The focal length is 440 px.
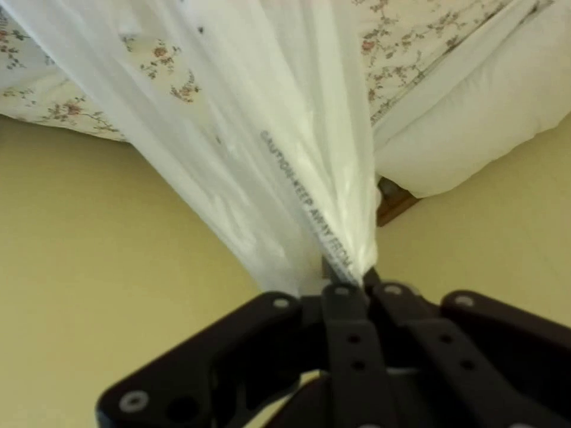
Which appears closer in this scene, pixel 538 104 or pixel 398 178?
pixel 538 104

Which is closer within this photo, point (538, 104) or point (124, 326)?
point (124, 326)

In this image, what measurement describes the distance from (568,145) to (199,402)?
5.411ft

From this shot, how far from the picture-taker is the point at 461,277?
5.065ft

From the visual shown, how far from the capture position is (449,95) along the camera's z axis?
1.293 m

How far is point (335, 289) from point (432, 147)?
1.354 metres

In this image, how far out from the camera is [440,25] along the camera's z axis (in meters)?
1.132

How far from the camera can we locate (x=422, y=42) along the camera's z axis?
1158mm

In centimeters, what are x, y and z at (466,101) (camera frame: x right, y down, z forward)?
(52.2, -32.7, 129.0)

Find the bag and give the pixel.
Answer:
[265,137]

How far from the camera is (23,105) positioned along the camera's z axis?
2.709 ft

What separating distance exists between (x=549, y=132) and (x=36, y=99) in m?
1.499

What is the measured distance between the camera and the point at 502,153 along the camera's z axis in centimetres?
145.9

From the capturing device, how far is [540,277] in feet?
4.549

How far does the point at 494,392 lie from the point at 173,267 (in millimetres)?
1021

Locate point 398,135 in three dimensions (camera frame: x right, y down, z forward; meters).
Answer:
(0.349, -0.245, 1.374)

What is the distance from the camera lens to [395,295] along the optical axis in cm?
12.5

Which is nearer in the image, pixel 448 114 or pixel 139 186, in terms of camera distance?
pixel 139 186
